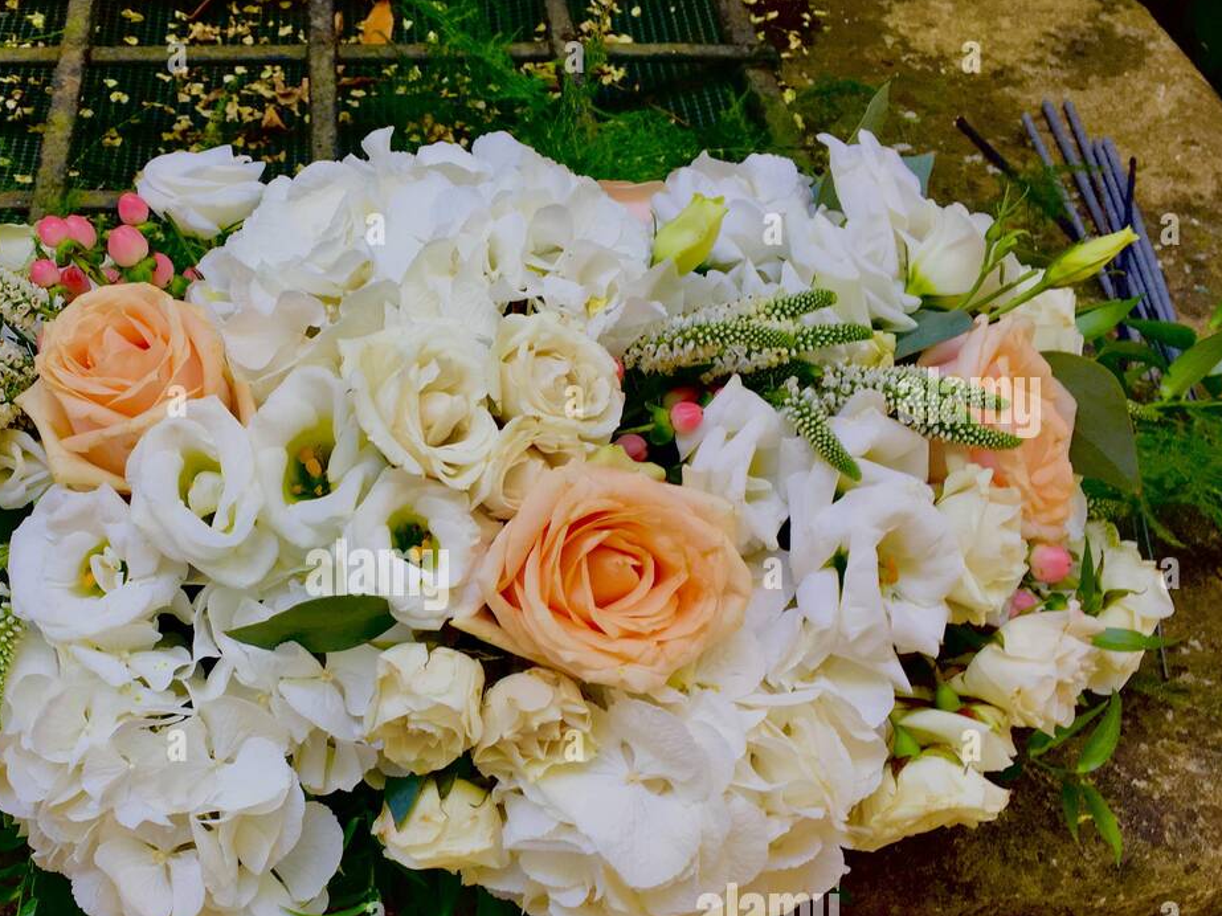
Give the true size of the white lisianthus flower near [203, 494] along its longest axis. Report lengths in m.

0.060 m

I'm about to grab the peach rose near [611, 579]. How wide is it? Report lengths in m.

0.088 m

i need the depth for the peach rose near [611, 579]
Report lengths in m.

0.640 m

